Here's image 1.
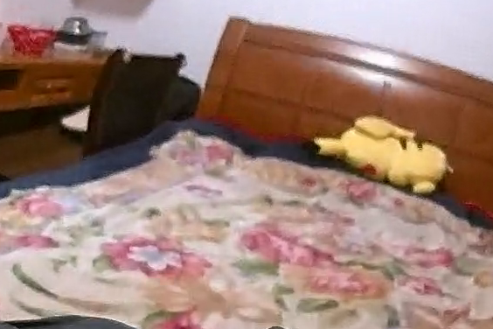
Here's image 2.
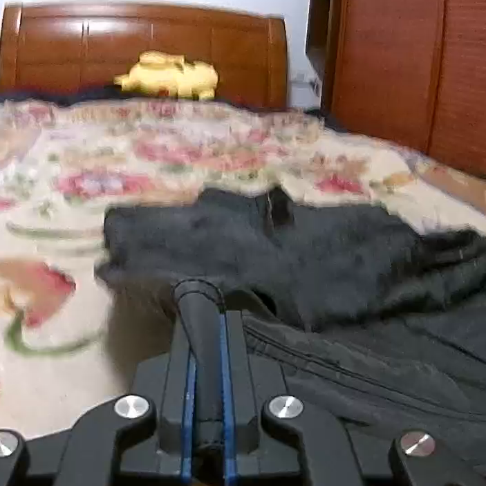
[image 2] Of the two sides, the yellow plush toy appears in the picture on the left.
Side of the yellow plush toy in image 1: right.
